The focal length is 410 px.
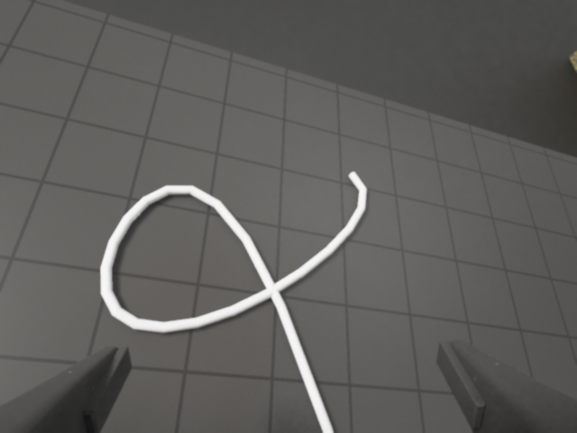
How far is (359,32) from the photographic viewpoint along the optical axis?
159.9 centimetres

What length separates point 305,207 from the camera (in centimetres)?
21.9

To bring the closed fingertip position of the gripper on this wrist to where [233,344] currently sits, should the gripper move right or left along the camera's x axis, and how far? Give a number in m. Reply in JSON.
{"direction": "left", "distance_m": 0.023}

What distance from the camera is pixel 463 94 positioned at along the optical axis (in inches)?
64.82

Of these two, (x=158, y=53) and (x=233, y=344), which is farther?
(x=158, y=53)

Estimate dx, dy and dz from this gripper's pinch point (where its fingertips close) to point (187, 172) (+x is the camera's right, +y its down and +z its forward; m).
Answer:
(-0.050, -0.056, 0.103)

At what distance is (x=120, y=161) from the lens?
195mm

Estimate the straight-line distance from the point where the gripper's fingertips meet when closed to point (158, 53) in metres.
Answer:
0.199

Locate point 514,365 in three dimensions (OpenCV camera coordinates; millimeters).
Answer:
(121, 80, 217)

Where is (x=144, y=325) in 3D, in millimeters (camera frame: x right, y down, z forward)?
(-57, 43, 161)

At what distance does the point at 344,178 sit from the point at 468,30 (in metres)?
2.046

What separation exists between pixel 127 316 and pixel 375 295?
0.388 ft

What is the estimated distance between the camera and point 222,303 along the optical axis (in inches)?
7.07

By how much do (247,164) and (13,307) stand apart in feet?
0.400

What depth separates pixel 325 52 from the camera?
1467 mm

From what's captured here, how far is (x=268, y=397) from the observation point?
0.168 meters

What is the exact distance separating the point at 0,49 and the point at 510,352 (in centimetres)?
30.7

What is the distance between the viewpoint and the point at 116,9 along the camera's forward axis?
4.006ft

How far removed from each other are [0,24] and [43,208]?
0.109 m

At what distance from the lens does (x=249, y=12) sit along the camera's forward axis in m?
1.426

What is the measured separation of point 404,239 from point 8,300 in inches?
7.48

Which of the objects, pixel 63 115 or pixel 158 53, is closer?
pixel 63 115

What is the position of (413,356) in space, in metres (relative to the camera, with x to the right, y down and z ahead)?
(0.061, 0.069, 0.199)

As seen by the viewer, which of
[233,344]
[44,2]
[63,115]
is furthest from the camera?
[44,2]

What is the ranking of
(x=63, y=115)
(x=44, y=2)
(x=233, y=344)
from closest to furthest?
1. (x=233, y=344)
2. (x=63, y=115)
3. (x=44, y=2)
